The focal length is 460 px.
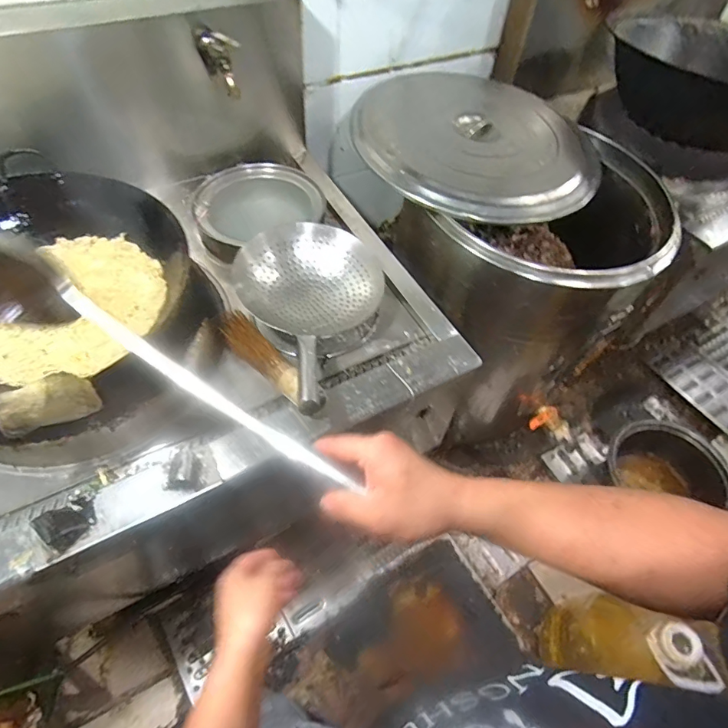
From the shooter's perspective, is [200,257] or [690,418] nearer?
[200,257]

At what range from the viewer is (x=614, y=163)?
1240 millimetres

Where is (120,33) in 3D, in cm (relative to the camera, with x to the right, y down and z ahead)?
(-68.7, -93.3, 130.2)

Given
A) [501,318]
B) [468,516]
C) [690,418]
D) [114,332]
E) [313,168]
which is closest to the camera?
[468,516]

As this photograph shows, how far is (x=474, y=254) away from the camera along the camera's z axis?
96.3 centimetres

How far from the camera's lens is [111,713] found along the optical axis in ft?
3.916

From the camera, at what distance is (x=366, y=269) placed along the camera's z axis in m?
1.000

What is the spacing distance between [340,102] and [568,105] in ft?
2.936

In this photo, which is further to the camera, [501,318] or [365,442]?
[501,318]

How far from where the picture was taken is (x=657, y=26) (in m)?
1.392

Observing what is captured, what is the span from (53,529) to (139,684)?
86.1cm

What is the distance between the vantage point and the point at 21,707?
2.808ft

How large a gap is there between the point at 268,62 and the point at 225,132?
21.7 cm

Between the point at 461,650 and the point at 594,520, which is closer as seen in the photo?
the point at 594,520

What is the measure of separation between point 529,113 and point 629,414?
3.953 ft

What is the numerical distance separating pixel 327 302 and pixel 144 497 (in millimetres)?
515

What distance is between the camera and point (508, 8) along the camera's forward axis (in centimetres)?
138.8

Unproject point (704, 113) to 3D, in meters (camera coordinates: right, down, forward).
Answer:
(0.861, -0.634, 1.165)

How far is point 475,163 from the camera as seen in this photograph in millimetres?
1137

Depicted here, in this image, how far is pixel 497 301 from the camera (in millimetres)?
1034

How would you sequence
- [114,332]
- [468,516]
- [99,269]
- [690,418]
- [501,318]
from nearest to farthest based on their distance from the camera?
[468,516]
[114,332]
[99,269]
[501,318]
[690,418]

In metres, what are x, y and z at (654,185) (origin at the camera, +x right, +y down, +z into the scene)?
(0.729, -0.450, 1.160)

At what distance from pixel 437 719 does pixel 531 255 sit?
1357 mm
